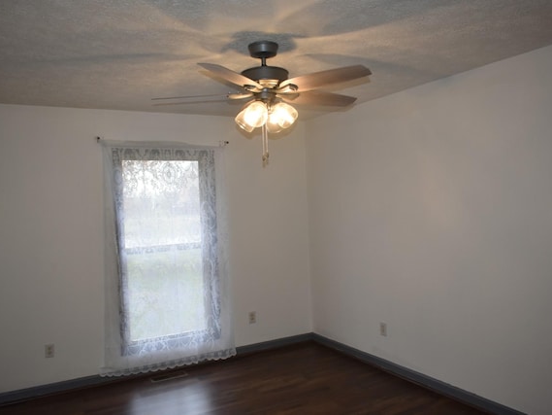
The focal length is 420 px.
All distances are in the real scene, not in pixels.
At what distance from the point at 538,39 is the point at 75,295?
3925mm

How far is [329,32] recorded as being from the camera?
7.33ft

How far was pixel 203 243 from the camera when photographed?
417 centimetres

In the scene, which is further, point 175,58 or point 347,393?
point 347,393

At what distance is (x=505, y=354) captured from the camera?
9.66 ft

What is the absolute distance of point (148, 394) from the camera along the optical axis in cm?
354

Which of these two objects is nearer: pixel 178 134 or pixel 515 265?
pixel 515 265

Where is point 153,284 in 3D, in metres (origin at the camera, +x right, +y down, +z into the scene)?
(-1.14, 0.72, 3.94)

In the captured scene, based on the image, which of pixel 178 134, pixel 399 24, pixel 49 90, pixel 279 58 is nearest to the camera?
pixel 399 24

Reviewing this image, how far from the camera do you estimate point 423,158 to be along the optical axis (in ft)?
11.4

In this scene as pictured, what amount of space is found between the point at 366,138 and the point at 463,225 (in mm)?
1267

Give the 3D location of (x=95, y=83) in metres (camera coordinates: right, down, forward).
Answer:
(-1.28, -0.88, 2.97)

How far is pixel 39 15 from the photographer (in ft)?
6.17

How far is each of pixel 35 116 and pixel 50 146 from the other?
273 millimetres

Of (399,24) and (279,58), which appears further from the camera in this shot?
(279,58)

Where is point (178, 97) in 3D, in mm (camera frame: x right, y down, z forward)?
(-758, -847, 3259)

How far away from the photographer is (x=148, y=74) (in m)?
2.81

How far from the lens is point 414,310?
3.60 m

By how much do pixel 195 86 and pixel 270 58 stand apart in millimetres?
815

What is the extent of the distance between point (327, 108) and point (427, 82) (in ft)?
3.36

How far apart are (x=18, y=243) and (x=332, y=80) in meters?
2.92

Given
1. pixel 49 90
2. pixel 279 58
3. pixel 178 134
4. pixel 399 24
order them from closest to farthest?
pixel 399 24 → pixel 279 58 → pixel 49 90 → pixel 178 134

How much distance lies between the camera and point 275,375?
3833 mm
